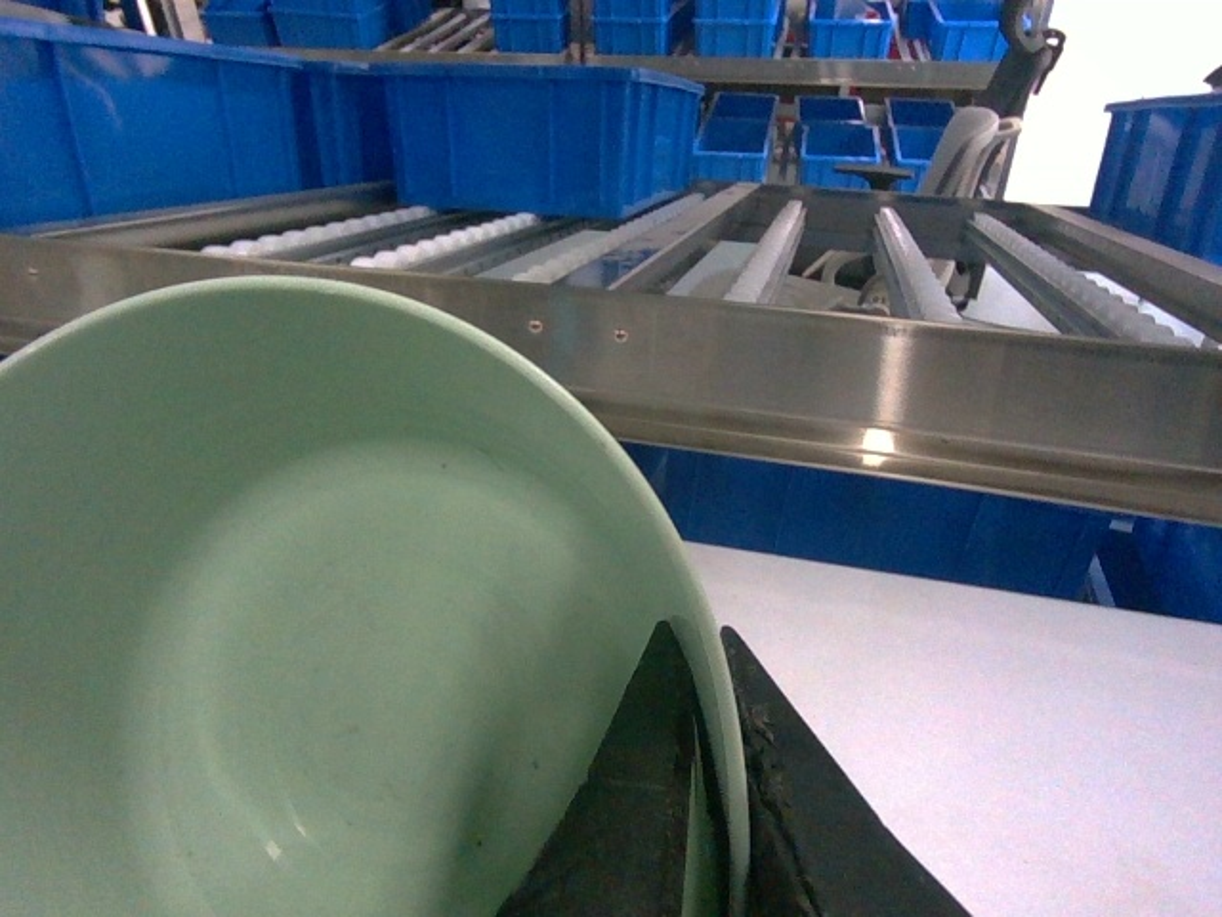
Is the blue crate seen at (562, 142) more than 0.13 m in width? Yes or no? yes
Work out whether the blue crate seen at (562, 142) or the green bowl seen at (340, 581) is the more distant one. Looks like the blue crate.
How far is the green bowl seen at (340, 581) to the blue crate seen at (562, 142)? Around 36.6 in.
